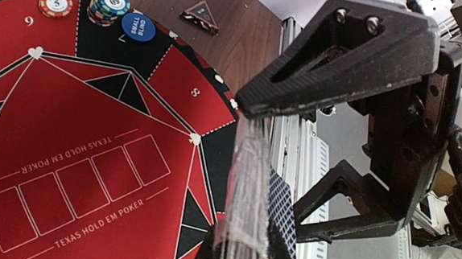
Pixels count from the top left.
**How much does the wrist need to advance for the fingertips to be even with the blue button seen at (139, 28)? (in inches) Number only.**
10.5

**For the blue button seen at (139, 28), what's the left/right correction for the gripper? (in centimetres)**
left 13.6

